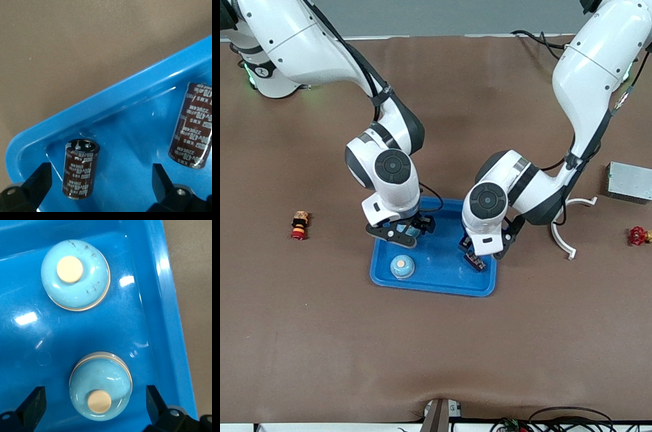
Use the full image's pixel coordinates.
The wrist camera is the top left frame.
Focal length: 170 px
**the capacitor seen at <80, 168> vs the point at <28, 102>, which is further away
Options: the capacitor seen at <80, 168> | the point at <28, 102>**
the point at <28, 102>

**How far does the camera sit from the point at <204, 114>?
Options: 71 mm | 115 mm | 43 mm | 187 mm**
115 mm

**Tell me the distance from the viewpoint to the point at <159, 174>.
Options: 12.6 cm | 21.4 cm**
12.6 cm

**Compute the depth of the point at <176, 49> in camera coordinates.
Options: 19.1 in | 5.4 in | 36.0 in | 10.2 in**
5.4 in

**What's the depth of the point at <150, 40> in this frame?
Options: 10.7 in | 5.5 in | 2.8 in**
5.5 in

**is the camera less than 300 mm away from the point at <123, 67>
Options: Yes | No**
Yes

